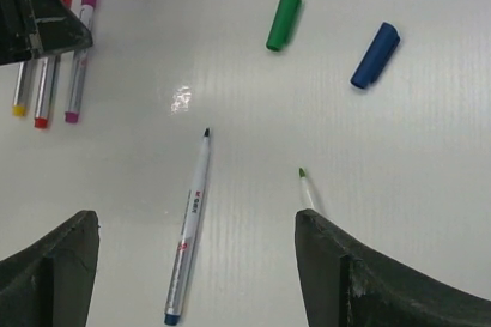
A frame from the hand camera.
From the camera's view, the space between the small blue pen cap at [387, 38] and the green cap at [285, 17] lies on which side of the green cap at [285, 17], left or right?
right
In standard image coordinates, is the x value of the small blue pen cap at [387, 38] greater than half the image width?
yes
